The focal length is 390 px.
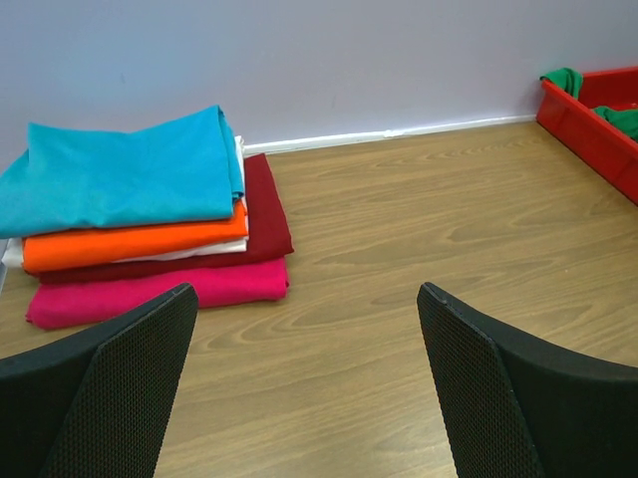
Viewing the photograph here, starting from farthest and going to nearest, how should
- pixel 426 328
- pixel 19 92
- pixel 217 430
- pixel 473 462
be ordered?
pixel 19 92 → pixel 217 430 → pixel 426 328 → pixel 473 462

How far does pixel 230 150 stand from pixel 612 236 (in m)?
0.55

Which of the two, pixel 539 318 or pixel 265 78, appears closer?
pixel 539 318

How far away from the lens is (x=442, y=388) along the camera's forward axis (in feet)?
0.41

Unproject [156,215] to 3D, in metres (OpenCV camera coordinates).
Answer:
(-0.171, -0.029, 0.401)

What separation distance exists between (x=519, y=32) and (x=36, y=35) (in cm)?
69.7

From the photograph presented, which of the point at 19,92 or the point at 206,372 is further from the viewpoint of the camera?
the point at 19,92

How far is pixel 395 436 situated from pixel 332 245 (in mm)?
240

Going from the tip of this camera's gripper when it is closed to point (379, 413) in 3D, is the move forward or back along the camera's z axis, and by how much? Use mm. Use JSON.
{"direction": "forward", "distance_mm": 227}

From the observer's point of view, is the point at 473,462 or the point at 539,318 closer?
the point at 473,462

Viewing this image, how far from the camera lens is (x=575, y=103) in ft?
2.12

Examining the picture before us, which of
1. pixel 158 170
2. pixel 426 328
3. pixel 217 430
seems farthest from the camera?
pixel 158 170

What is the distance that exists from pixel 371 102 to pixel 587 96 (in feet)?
1.47

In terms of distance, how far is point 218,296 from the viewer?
42.7 cm

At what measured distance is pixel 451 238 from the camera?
1.752ft

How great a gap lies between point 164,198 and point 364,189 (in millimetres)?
294

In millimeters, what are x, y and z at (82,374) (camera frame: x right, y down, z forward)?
(-50, 27, 80)

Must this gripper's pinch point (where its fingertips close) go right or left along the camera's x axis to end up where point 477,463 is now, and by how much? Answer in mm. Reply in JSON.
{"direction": "right", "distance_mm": 45}

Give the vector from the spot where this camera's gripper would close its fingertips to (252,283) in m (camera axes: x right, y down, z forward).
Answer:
(-0.070, 0.025, 0.283)

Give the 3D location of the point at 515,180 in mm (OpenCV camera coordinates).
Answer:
(313, -102, 625)

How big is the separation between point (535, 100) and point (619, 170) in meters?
0.22

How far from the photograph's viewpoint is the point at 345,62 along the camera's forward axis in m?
0.59

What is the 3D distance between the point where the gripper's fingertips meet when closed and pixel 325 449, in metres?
0.27

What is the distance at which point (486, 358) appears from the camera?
0.293 feet

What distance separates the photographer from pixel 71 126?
0.55 metres

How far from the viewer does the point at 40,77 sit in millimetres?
496

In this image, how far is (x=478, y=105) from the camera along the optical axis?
2.365 ft
